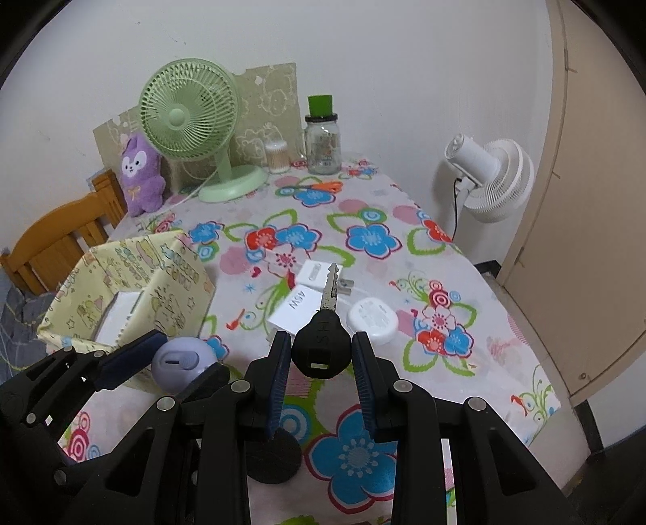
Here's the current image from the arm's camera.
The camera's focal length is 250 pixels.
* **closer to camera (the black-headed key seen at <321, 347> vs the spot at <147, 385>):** the black-headed key seen at <321, 347>
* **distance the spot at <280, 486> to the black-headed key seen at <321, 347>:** 14.2 cm
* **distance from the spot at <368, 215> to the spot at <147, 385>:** 38.9 cm
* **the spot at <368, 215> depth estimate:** 40.5 cm
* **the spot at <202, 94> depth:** 30.0 cm
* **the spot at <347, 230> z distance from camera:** 37.5 cm
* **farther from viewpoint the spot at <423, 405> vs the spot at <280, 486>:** the spot at <280, 486>
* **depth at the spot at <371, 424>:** 7.0 cm
